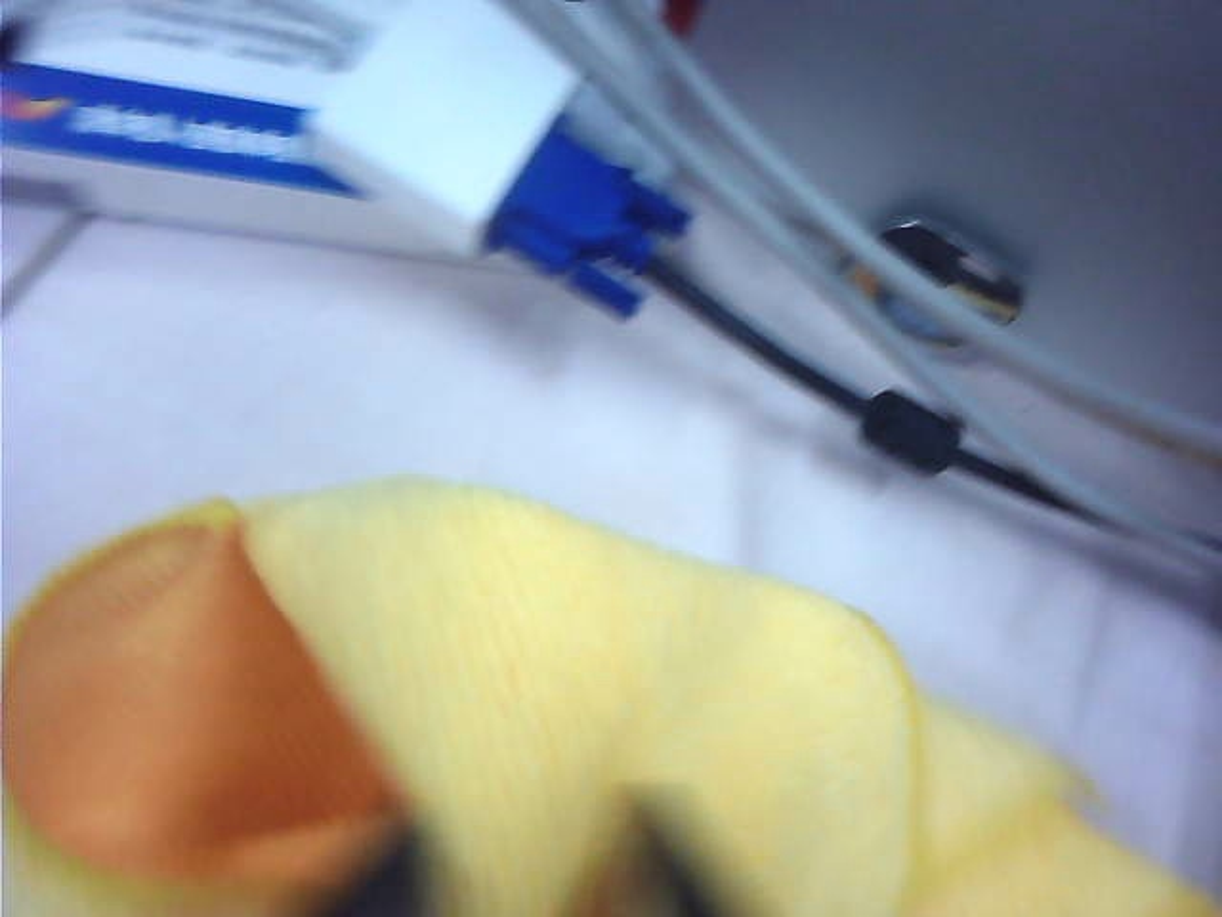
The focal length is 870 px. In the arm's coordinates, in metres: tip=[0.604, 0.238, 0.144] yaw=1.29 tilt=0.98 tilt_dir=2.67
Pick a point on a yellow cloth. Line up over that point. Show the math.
Yellow cloth: at (231, 744)
Spot straight below the gripper: (459, 808)
Error right in the image ≈ -0.039 m
Error up in the image ≈ 0.008 m
Image right, in the arm's axes = (cos(yaw), sin(yaw)) = (cos(1.29), sin(1.29)) = (0.277, 0.961)
Image up, in the arm's axes = (-sin(yaw), cos(yaw)) = (-0.961, 0.277)
Move = error right × image right + error up × image up = -0.039 × (0.277, 0.961) + 0.008 × (-0.961, 0.277) = (-0.018, -0.035) m
Goal = tip + move = (0.604, 0.238) + (-0.018, -0.035) = (0.586, 0.203) m
Distance to move = √((-0.018)² + (-0.035)²) = 0.039 m
Lined up to begin with (within 0.02 m)? 0.039 ≥ 0.02, so no
